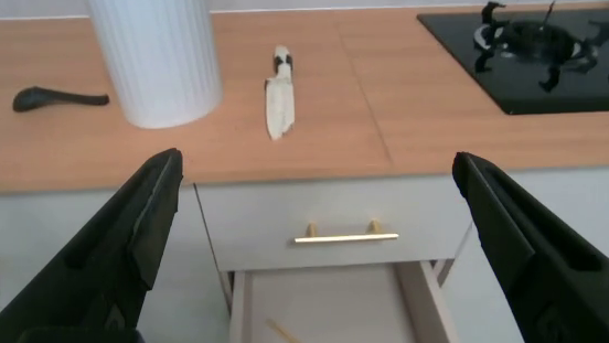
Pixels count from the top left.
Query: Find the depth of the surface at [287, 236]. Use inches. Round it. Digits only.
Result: 21
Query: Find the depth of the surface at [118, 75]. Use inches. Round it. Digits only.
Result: 17
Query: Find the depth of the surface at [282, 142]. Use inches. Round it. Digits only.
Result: 18
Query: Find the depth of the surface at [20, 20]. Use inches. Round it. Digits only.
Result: 32
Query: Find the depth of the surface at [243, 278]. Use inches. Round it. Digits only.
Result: 24
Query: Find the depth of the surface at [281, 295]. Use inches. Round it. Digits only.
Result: 28
